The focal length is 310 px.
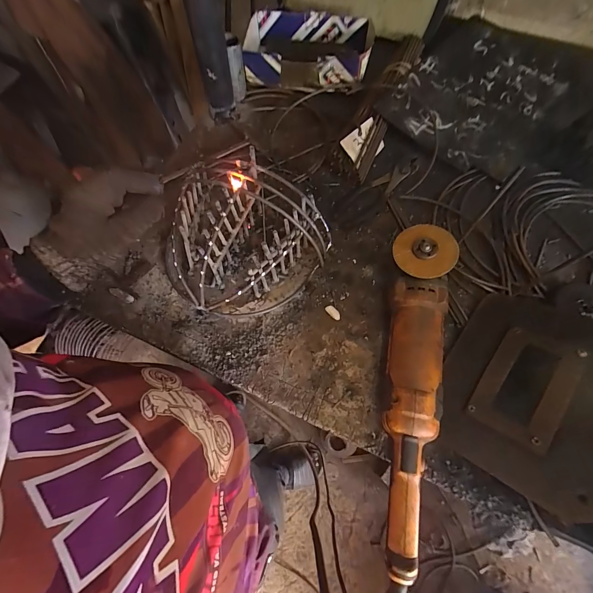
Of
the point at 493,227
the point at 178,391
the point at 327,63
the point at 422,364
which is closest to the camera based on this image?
the point at 178,391

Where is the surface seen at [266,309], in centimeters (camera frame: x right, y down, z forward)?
(-4.4, 1.9, 44.7)

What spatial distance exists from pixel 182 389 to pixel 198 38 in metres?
0.446

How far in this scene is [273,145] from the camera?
1.953 feet

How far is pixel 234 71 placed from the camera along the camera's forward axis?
1.829 ft

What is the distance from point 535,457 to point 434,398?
10.8 centimetres

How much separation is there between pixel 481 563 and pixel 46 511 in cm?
137.3

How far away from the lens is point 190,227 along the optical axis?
452 mm

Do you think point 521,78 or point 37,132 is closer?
point 521,78

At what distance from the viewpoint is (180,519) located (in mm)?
224

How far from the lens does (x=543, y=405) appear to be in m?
0.335

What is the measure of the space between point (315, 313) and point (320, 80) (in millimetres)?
453

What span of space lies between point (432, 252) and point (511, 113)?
0.407m

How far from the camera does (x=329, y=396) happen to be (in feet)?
1.318

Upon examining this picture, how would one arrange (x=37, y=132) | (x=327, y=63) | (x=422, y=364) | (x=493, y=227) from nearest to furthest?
(x=422, y=364)
(x=493, y=227)
(x=327, y=63)
(x=37, y=132)

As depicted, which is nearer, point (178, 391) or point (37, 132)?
point (178, 391)

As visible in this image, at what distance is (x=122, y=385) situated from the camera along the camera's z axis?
0.274 metres

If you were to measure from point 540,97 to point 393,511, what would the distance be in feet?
2.413

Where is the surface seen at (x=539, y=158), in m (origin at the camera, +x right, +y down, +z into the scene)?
(0.418, -0.238, 0.533)

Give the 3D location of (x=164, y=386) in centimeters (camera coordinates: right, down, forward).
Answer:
(-12.8, 8.7, 30.0)

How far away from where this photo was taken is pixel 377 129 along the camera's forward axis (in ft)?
1.760

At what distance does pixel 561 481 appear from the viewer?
0.299m

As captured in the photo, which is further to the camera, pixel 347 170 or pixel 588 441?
pixel 347 170
